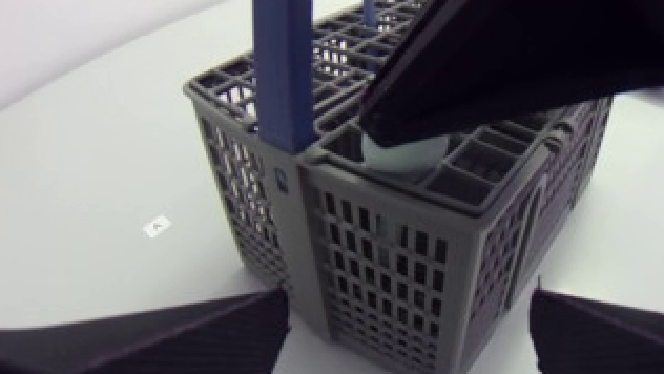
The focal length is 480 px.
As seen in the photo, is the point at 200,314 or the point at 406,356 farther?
the point at 406,356

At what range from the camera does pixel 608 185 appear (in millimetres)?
302

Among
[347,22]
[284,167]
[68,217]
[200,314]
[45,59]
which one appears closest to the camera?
[200,314]

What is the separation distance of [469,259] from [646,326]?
0.075 m

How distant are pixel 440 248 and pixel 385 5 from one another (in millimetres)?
181

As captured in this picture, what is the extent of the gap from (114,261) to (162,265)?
39mm

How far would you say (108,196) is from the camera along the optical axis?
0.342m

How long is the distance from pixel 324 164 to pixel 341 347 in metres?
0.119

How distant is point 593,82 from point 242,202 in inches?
6.52

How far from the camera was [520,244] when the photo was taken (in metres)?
0.194

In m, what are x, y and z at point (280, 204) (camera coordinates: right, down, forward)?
(-0.019, 0.007, 0.177)

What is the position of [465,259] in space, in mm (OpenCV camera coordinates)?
(39, 21, 134)

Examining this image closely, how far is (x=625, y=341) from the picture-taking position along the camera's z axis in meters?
0.061

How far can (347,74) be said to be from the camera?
0.194m

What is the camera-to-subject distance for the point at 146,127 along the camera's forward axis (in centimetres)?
41.6

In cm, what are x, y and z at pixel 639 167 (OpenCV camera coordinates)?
(23.8, -1.5, 31.5)

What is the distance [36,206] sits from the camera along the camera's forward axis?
1.116 ft

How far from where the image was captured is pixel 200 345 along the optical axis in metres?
0.069

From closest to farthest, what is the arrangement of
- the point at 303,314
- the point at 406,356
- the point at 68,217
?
the point at 406,356 < the point at 303,314 < the point at 68,217

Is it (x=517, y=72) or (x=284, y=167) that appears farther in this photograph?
(x=284, y=167)

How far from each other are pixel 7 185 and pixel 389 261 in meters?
0.384

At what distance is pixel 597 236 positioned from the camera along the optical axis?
26.7 cm

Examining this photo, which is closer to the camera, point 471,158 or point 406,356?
point 471,158
